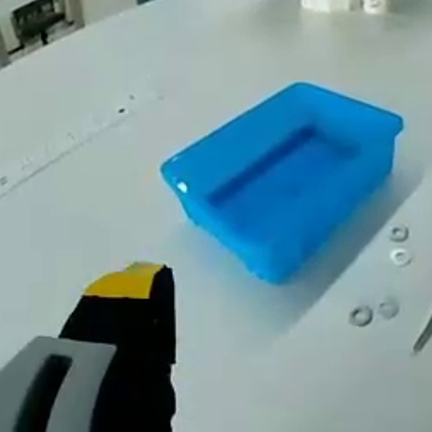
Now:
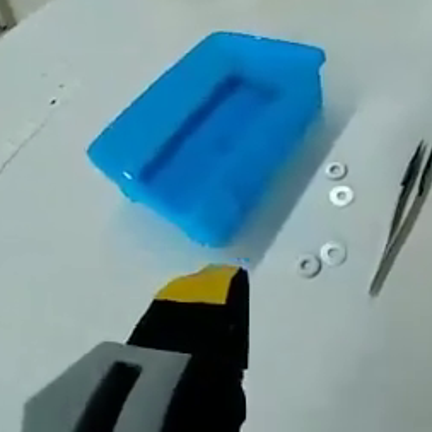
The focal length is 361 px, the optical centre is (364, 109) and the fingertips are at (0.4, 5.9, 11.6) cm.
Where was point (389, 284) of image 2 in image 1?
out of view
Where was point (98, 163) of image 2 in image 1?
[169, 181]
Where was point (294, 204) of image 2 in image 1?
[355, 256]
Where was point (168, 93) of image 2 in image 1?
[246, 130]
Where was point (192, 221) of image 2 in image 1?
[253, 254]
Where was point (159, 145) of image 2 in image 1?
[230, 177]
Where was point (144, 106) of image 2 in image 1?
[222, 138]
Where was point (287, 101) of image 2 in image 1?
[360, 161]
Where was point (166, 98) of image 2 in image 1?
[246, 135]
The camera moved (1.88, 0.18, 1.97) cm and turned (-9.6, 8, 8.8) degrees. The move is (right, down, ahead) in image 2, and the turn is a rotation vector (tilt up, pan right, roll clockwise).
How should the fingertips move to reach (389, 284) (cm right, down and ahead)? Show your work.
In image 1: out of view, so can't triangulate
Depth by eye ~ 19.1 cm
Right of the camera ~ 1.4 cm
Down from the camera ~ 10.1 cm
Offset = (right, down, depth) - fingertips = (1.4, 10.1, 19.1) - (0.4, 5.9, 11.6) = (1.0, 4.2, 7.5) cm
Would closing now pinch that exact spot? no
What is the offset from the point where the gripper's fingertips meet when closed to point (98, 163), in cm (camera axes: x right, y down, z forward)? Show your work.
In image 1: (169, 181)
Lens distortion: too large to triangulate
Depth by eye ~ 19.4 cm
Right of the camera ~ -18.1 cm
Down from the camera ~ 3.6 cm
Offset = (right, down, depth) - fingertips = (-18.1, 3.6, 19.4) - (0.4, 5.9, 11.6) = (-18.5, -2.3, 7.8) cm
Would closing now pinch that exact spot? no
